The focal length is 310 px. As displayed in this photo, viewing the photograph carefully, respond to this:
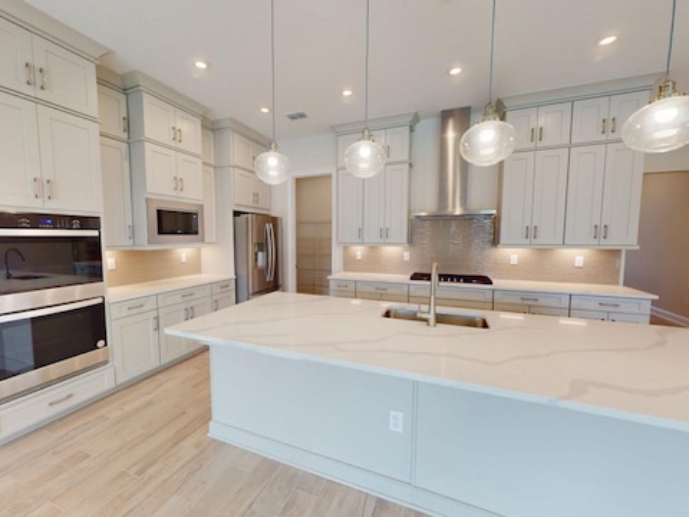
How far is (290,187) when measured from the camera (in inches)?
181

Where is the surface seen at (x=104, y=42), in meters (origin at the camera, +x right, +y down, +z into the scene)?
(-1.83, -1.64, 2.20)

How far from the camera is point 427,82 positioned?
9.88 feet

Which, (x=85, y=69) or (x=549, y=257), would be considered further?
(x=549, y=257)

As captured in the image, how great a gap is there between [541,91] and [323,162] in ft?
8.46

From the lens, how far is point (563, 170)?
3.39 metres

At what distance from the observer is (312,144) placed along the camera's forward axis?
4502 millimetres

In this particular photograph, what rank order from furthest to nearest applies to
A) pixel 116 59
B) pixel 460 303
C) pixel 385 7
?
pixel 460 303 → pixel 116 59 → pixel 385 7

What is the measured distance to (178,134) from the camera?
313 centimetres

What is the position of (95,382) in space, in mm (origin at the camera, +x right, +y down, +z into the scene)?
(-2013, 1000, 2328)

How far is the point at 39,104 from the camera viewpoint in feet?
6.42

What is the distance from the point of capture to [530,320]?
2047 millimetres

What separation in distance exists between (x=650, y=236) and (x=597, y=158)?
4.08 meters

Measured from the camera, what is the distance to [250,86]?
2.96m

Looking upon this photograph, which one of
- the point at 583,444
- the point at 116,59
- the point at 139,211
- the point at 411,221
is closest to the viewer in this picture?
the point at 583,444

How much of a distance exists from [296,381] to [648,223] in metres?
7.24

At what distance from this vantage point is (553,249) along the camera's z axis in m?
3.62

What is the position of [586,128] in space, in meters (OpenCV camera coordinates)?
(2.36, -1.28, 3.28)

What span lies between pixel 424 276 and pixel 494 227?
1001mm

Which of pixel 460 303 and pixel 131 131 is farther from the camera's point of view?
pixel 460 303

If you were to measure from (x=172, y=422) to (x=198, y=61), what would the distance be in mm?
2893

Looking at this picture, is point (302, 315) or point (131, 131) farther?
point (131, 131)

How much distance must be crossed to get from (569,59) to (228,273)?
3.98 meters
